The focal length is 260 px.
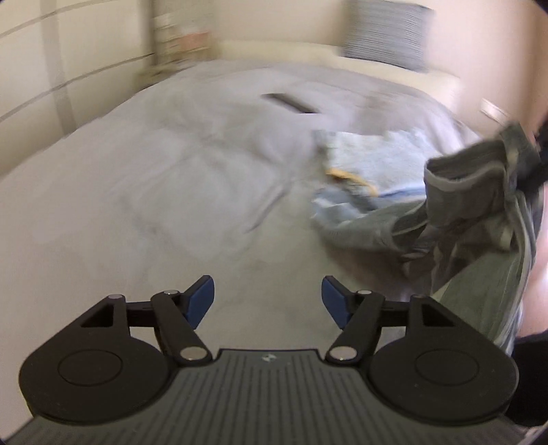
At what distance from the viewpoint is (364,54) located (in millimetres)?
931

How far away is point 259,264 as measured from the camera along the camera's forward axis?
1.175 feet

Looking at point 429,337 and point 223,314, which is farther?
point 223,314

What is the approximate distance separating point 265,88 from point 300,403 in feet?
2.854

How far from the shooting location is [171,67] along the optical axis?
136.4 cm

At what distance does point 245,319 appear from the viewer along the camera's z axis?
0.297 m

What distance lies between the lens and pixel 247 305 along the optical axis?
1.021 ft

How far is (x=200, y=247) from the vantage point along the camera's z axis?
15.10 inches

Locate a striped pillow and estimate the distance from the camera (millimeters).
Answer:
(387, 30), 808 millimeters

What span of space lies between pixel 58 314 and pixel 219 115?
607mm

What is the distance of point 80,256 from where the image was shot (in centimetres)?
35.0

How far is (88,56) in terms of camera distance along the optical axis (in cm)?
122.2

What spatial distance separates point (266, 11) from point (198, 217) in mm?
1376

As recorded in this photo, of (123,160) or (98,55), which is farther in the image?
(98,55)

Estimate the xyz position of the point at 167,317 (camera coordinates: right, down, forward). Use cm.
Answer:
(-3.4, 3.1, 7.6)

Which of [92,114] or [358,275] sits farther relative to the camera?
[92,114]

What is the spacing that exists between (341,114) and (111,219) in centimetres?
67.0

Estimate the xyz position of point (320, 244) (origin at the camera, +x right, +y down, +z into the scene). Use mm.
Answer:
(75, 31, 380)
